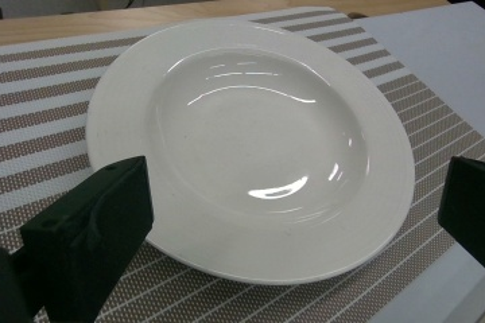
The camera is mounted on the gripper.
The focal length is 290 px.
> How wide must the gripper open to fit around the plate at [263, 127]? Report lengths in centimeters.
around 20.0cm
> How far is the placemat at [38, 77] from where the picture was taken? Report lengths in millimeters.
around 215mm
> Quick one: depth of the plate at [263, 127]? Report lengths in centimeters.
around 22.8cm
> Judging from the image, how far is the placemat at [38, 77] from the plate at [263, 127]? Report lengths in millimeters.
around 171mm
